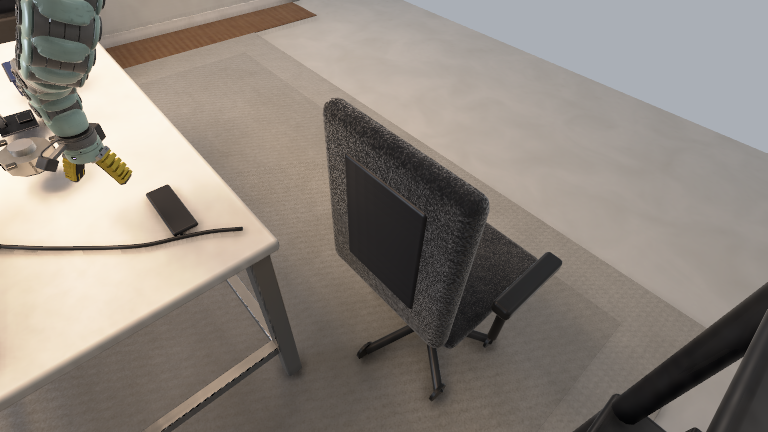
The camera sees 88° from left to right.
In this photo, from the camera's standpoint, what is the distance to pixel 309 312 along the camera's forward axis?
160.2cm

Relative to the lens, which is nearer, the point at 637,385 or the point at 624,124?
the point at 637,385

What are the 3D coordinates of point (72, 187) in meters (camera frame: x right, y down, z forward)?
(-0.798, -0.073, 1.020)

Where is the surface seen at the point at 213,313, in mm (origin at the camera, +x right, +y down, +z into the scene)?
(-679, 388, 1585)

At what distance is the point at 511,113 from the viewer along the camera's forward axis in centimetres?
269.2

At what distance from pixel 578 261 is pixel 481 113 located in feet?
4.139

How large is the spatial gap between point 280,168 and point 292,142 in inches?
9.52

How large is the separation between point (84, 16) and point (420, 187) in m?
0.534

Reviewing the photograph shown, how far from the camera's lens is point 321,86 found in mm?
2831

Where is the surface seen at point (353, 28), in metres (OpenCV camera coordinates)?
(-0.274, -1.683, 3.572)

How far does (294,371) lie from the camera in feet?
4.672

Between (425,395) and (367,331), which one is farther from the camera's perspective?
(367,331)

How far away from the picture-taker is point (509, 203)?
6.807 feet

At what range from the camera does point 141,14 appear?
3165mm

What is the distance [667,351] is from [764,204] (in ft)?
4.202

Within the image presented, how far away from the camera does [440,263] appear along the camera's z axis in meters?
0.746

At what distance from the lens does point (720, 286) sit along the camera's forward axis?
1.774m

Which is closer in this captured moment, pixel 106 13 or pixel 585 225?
pixel 585 225

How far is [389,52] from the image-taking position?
10.713 ft

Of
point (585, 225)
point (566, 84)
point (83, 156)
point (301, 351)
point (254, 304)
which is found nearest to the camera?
point (83, 156)

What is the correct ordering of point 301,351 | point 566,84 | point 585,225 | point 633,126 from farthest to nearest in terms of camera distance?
point 566,84 → point 633,126 → point 585,225 → point 301,351

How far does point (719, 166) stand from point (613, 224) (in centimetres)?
96.8

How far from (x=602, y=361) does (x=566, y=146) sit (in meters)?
1.397
